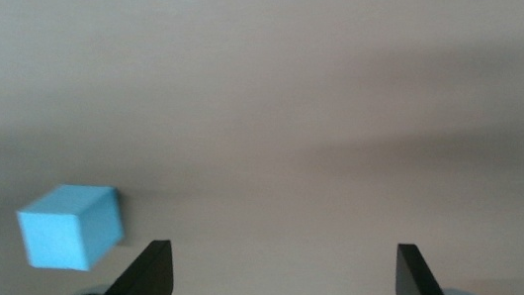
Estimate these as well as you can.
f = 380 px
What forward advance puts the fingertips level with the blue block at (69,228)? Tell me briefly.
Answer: About 7.6in, forward only.
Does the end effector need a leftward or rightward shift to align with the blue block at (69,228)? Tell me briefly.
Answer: The blue block at (69,228)? left.
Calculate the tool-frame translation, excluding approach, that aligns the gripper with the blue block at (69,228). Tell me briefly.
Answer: You'd move 8.6in to the left and 2.9in down.
